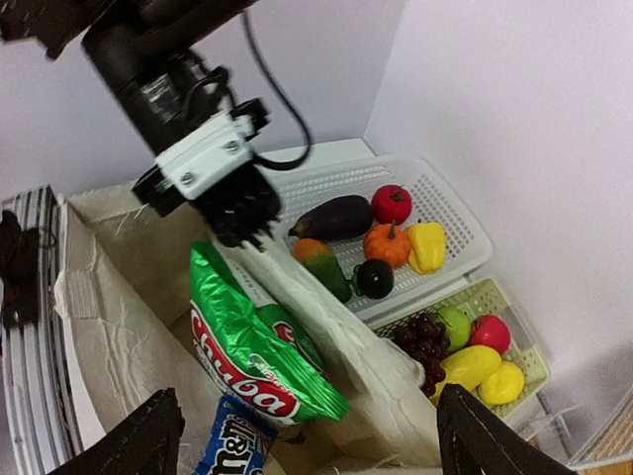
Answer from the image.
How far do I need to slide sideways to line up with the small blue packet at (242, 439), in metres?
left 0.048 metres

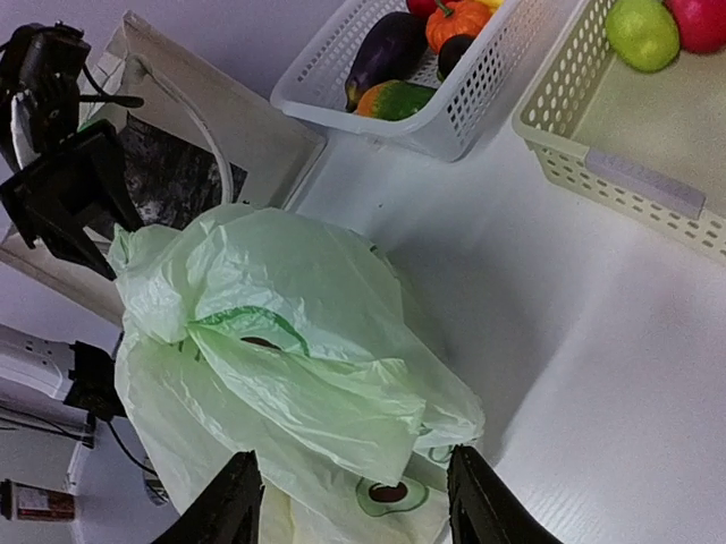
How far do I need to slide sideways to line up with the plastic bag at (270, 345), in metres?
left 0.032 metres

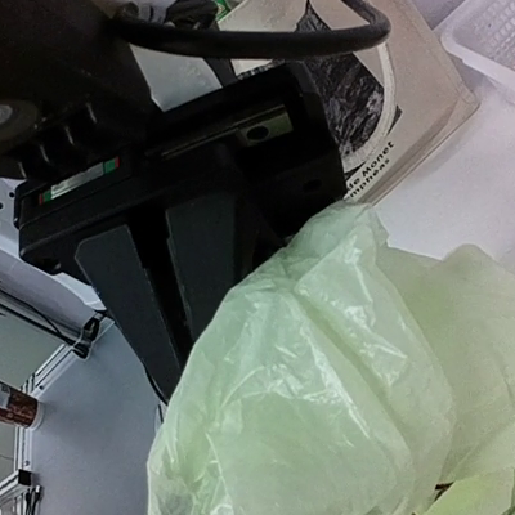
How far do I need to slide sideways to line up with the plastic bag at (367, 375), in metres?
right 0.030 metres

